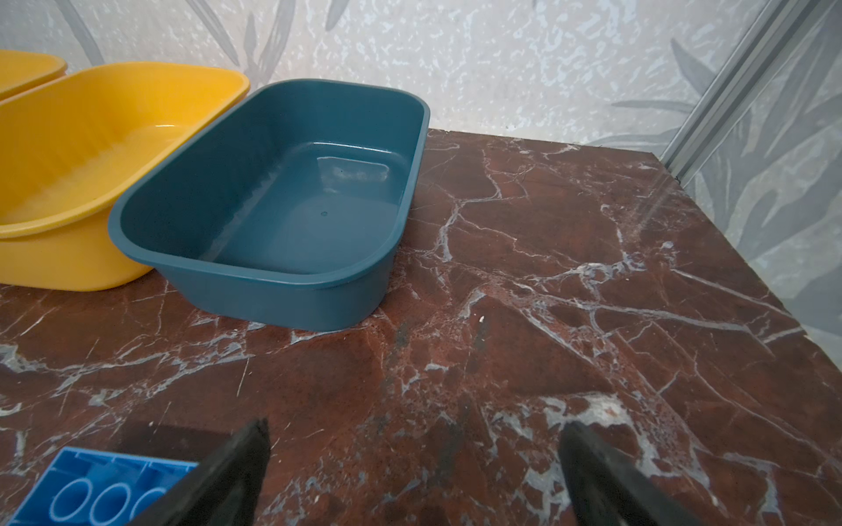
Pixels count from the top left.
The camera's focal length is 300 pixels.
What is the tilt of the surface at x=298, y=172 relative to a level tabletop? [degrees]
2°
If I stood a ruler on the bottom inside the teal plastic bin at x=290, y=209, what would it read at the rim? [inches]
2.5 in
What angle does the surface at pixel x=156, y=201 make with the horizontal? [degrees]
81°
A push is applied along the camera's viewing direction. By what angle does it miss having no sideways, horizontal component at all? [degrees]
43°
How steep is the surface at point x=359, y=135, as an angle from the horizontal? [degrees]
78°
